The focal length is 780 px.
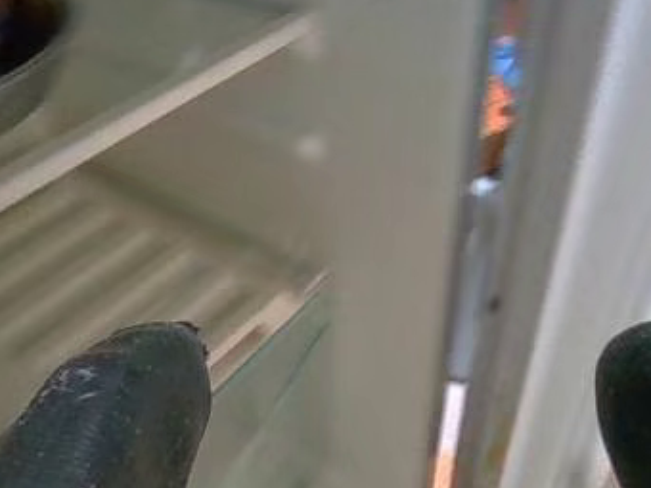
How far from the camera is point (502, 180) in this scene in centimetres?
41.5

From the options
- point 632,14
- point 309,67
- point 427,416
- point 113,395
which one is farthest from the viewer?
point 427,416

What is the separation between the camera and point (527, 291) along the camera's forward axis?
0.447 metres

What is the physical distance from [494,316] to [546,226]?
0.075 meters

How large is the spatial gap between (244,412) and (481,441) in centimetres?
17.3

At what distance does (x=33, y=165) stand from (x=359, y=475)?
1.366ft

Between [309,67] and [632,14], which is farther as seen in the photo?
[309,67]

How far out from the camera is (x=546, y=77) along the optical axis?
372 mm

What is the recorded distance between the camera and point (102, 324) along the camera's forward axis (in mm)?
452

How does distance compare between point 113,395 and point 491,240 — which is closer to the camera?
point 113,395

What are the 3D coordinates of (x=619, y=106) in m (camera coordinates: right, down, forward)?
(0.133, -0.062, 0.357)

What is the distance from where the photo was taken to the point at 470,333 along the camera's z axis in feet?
1.598

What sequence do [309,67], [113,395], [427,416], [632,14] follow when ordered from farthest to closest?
[427,416] → [309,67] → [632,14] → [113,395]

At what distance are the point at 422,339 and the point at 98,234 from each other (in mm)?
220

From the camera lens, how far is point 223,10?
44.3 cm

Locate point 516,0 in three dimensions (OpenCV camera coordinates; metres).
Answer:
(0.086, -0.109, 0.360)

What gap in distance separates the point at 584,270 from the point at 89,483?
1.256ft

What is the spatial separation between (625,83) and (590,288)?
0.110m

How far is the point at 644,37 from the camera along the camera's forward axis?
333mm

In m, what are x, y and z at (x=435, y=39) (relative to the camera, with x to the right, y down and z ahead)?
(0.054, -0.099, 0.391)

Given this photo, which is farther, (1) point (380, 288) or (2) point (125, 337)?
(1) point (380, 288)

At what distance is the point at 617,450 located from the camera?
0.314 feet

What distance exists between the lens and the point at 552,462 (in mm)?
474
